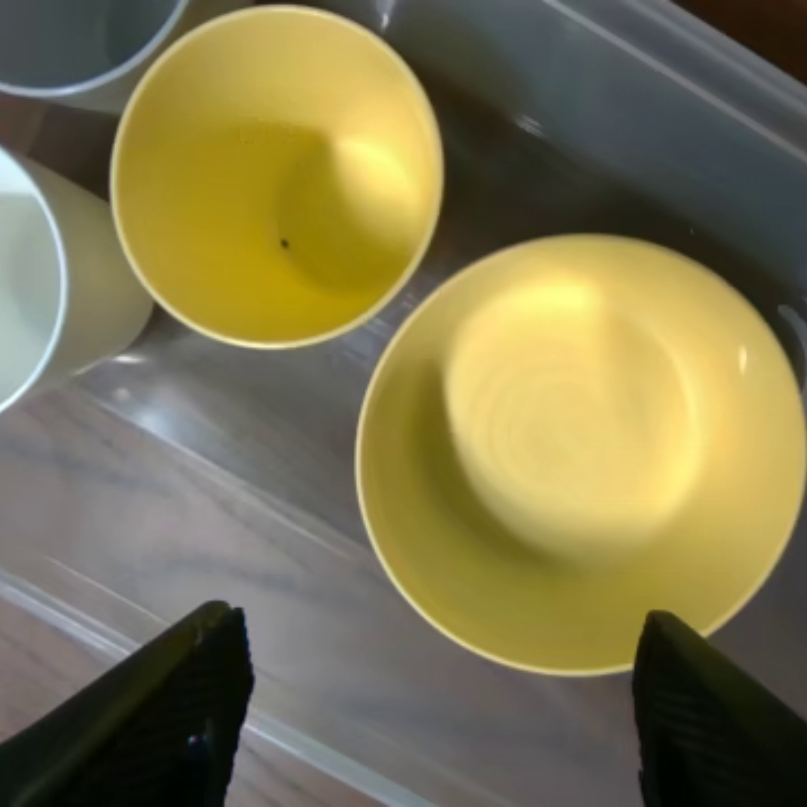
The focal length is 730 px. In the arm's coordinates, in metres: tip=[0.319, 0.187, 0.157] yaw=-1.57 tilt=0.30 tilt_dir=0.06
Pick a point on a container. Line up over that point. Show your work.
Container: at (149, 494)
Where the gripper would land: (442, 459)
Gap right in the image ≈ -0.110 m
Gap up in the image ≈ -0.023 m
Image right, in the arm's axes = (cos(yaw), sin(yaw)) = (cos(-1.57), sin(-1.57)) = (0.001, -1.000)
Image up, in the arm's axes = (-sin(yaw), cos(yaw)) = (1.000, 0.001)
Move = gap right · image right + gap up · image up = -0.110 · (0.001, -1.000) + (-0.023) · (1.000, 0.001) = (-0.023, 0.110) m
Target = tip + move = (0.319, 0.187) + (-0.023, 0.110) = (0.296, 0.297) m
Distance to move = √((-0.023)² + 0.110²) = 0.112 m
Lined up before the move (within 0.02 m)? 0.112 ≥ 0.02, so no
